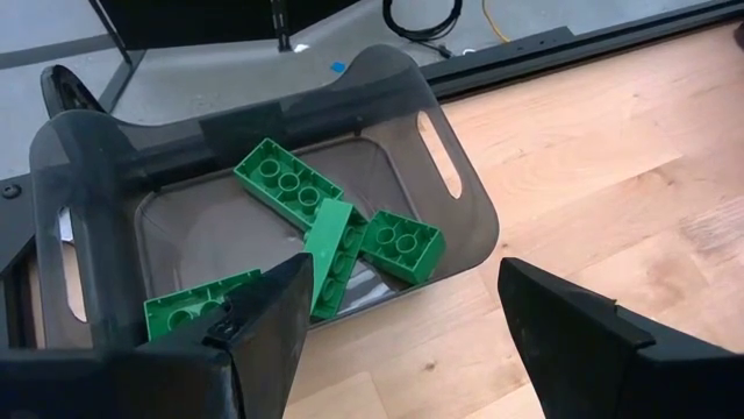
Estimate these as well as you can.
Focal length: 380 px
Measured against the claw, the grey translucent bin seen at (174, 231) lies left.
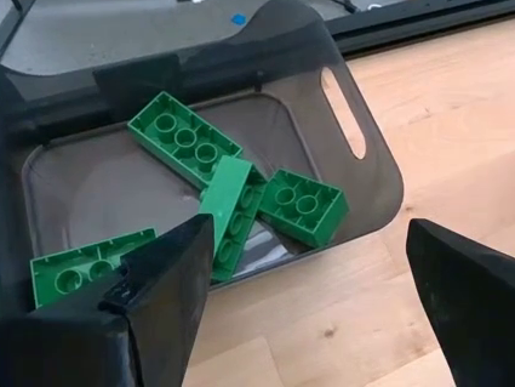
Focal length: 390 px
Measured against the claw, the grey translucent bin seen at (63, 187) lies left.
